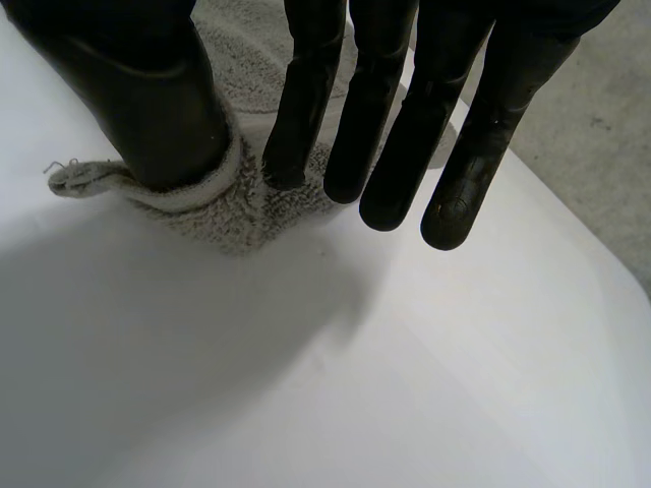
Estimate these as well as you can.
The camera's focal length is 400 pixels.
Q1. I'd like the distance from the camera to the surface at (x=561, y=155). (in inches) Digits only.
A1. 23.6

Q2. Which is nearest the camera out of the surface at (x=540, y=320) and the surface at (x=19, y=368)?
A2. surface at (x=19, y=368)

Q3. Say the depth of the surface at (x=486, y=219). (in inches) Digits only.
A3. 13.4

